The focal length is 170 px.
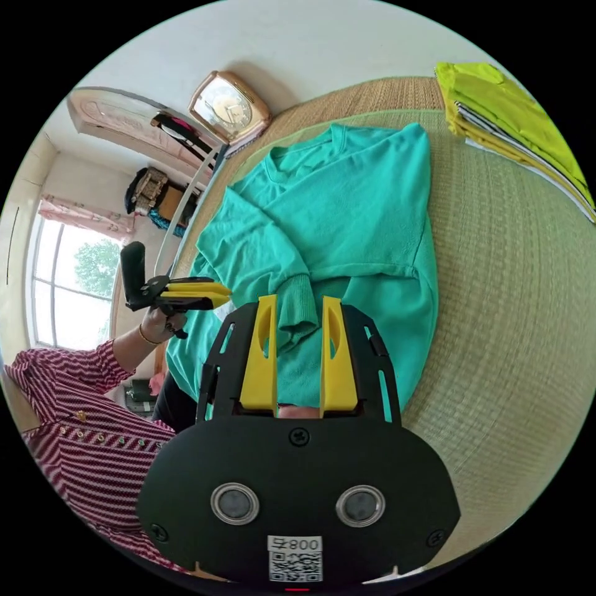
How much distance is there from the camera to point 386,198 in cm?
16.4

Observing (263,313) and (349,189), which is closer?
(263,313)

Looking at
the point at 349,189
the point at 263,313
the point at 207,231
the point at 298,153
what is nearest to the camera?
the point at 263,313

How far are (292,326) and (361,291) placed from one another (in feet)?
0.279

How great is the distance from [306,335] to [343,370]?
0.421 feet

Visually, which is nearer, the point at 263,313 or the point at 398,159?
the point at 263,313

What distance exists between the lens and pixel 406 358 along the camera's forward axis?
0.431 feet

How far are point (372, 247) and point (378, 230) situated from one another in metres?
0.021

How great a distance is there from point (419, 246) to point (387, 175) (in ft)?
0.354

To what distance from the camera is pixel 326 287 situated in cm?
20.0

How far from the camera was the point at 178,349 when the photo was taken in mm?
373

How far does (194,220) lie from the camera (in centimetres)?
69.8

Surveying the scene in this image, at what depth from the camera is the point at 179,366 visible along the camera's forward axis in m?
0.364

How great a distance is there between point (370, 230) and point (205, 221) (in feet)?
2.108

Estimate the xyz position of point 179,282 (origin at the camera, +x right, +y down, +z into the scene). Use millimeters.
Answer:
(-183, -29, 228)

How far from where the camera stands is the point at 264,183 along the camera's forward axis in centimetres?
34.8

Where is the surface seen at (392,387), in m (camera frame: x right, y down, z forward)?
(0.041, 0.038, 0.065)

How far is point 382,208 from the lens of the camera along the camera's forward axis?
0.166 m

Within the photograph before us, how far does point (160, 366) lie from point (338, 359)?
12.008 feet

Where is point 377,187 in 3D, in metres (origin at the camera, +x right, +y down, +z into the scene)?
(0.096, -0.141, 0.176)

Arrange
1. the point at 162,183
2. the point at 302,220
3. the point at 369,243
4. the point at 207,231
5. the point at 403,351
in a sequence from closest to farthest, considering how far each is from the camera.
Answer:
the point at 403,351, the point at 369,243, the point at 302,220, the point at 207,231, the point at 162,183

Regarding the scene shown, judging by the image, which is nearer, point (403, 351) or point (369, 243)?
point (403, 351)

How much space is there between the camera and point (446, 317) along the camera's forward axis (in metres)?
0.126
